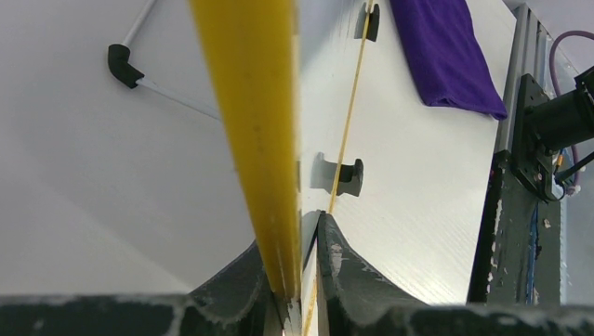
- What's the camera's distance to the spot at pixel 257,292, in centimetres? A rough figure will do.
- It's 8 centimetres away.
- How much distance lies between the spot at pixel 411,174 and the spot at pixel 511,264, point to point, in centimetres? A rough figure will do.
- The distance is about 15 centimetres.
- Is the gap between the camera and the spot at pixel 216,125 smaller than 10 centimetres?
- no
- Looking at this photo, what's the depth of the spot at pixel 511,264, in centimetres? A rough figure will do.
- 38 centimetres, roughly.
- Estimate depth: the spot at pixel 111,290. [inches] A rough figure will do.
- Estimated at 7 inches.
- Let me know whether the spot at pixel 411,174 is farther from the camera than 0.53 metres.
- no
